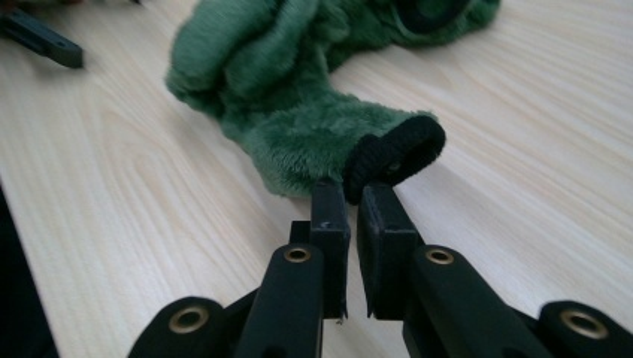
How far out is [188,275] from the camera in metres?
0.153

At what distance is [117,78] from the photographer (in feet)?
0.760

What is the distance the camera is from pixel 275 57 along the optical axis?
0.530 ft

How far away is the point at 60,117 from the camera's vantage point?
21.8 centimetres

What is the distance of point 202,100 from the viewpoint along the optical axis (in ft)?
0.593

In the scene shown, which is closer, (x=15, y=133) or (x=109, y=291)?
(x=109, y=291)

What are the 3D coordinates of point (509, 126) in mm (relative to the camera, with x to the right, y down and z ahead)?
(105, -29, 175)

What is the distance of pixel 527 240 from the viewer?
0.471ft

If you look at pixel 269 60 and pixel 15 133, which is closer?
pixel 269 60

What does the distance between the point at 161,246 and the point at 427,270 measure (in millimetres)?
140

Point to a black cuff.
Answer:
[396, 157]

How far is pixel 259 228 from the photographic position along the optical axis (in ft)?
0.526

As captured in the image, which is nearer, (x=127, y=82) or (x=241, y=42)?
(x=241, y=42)

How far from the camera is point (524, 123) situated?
0.175 meters

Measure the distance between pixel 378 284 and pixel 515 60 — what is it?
19.1cm

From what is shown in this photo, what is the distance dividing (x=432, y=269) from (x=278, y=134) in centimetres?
9.5

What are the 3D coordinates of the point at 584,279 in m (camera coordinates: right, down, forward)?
(0.111, 0.042, 0.133)

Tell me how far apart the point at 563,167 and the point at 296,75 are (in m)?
0.143
